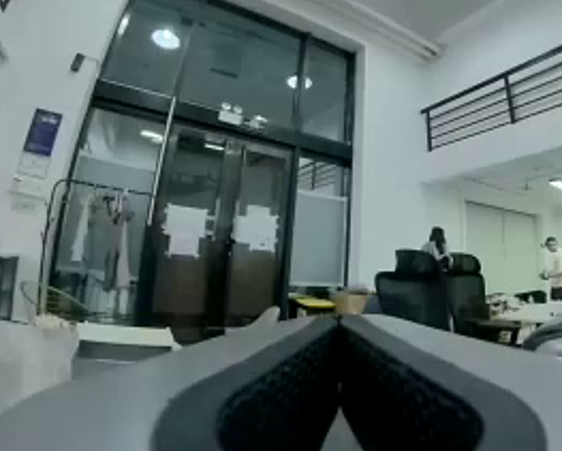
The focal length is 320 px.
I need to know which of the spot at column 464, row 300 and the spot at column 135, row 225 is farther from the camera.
The spot at column 135, row 225.
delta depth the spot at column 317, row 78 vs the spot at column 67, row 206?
1.45 metres.
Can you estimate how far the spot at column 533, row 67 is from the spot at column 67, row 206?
5.99 metres.
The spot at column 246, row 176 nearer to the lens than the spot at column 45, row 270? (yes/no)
No.
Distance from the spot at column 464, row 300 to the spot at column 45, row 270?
3.76 metres.
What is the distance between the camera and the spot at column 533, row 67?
3.21 metres.
